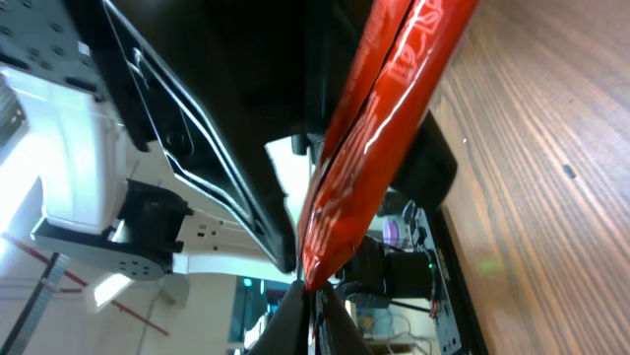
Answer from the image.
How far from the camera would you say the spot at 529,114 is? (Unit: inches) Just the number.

10.8

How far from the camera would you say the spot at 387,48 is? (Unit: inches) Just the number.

2.8

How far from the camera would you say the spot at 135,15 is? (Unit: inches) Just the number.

3.1

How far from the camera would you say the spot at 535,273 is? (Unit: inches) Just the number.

10.6

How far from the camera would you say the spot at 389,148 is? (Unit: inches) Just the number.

2.9

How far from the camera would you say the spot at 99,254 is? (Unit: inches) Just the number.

12.2

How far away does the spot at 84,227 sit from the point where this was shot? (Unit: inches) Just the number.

11.7

